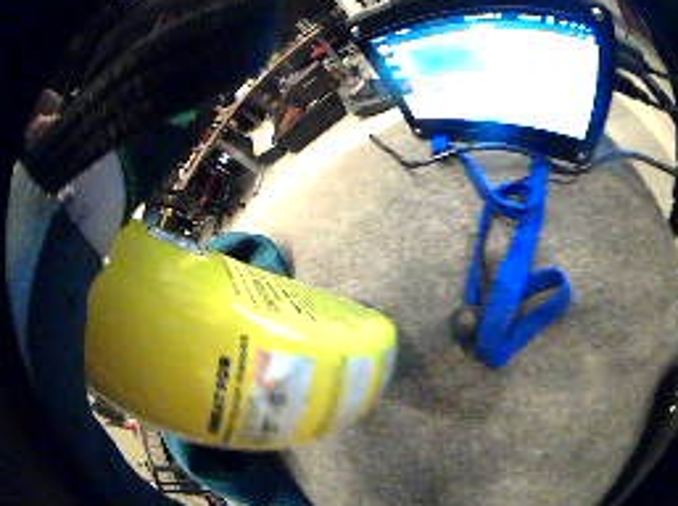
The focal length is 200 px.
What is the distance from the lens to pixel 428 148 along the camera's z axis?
129 mm

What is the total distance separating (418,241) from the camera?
11.3 centimetres

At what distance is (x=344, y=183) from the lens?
0.578 feet

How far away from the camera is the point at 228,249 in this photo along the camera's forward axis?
0.560 feet

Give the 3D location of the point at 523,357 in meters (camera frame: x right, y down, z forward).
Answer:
(0.080, 0.048, 0.058)

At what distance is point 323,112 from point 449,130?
5.138 ft

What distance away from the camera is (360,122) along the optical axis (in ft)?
3.853

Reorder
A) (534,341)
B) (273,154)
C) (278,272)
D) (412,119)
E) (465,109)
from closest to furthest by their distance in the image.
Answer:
(534,341)
(465,109)
(412,119)
(278,272)
(273,154)

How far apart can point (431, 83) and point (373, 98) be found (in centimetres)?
131.7

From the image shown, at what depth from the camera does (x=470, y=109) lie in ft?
0.263

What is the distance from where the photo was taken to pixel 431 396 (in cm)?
7.9

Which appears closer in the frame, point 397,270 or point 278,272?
point 397,270

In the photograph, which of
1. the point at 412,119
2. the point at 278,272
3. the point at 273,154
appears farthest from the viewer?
the point at 273,154

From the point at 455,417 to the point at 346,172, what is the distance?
198 mm

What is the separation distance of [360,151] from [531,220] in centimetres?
15.9

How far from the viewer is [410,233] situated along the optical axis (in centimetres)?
11.8

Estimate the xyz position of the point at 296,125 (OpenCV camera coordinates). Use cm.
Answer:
(-35.3, -99.1, 137.8)

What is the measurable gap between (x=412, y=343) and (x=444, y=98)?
0.140 metres

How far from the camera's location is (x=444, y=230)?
0.104m

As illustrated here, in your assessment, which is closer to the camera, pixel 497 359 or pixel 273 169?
pixel 497 359

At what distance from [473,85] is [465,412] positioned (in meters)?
0.162

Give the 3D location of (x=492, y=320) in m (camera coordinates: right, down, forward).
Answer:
(0.055, 0.025, 0.058)

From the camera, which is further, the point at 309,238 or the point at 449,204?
the point at 309,238
